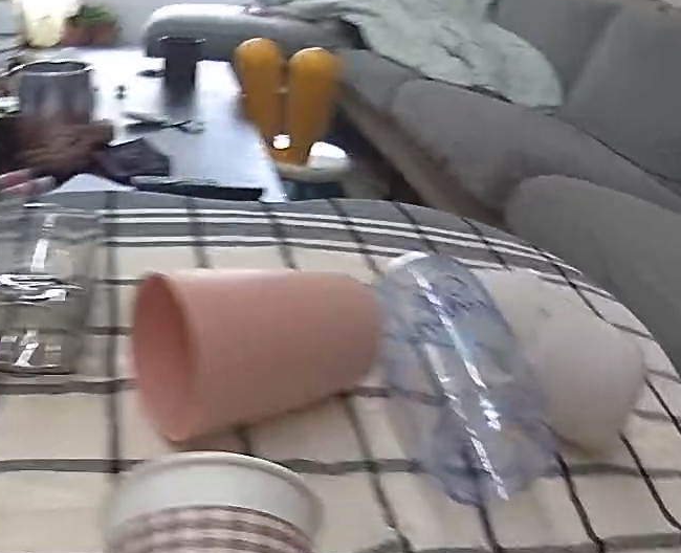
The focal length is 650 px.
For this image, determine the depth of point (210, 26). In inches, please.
94.1 inches
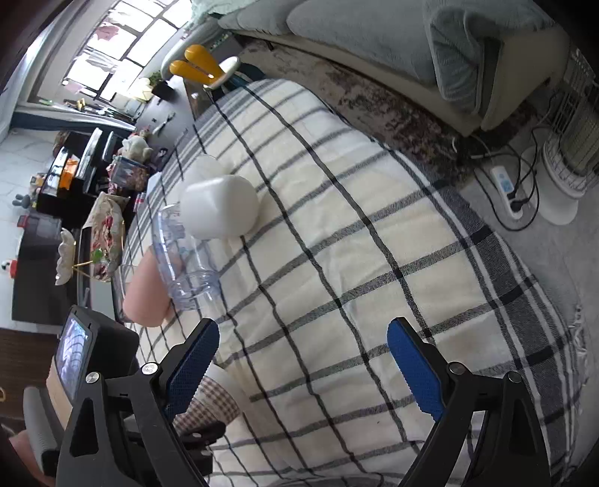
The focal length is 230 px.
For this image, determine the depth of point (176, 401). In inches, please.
2.5 inches
